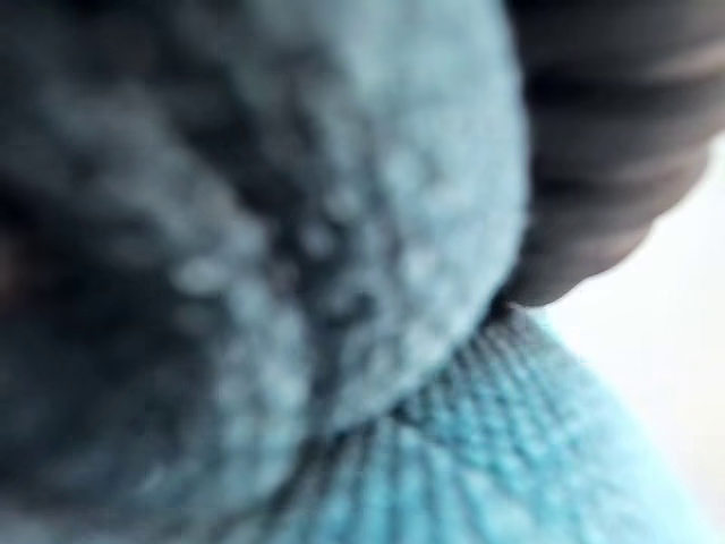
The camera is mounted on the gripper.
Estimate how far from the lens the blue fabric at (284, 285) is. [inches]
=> 1.6
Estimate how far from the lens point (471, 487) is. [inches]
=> 2.0
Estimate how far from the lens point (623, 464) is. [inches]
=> 2.5
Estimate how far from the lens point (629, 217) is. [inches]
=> 3.7
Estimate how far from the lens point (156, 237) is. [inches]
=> 1.8
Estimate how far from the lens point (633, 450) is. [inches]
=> 2.6
